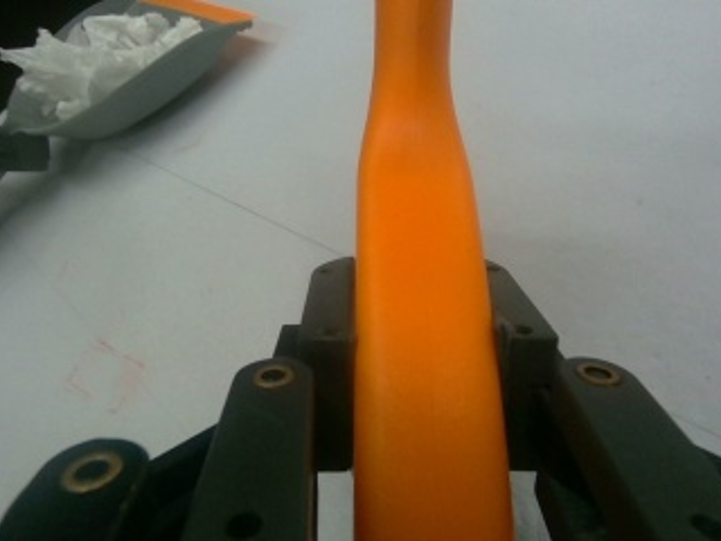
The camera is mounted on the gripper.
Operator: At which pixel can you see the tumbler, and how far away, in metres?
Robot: I can't tell, because I don't see any tumbler.
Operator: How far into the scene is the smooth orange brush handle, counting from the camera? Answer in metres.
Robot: Close to 0.090 m.
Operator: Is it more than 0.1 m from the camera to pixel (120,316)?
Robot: Yes.
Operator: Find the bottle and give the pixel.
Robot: This photo doesn't show any bottle.
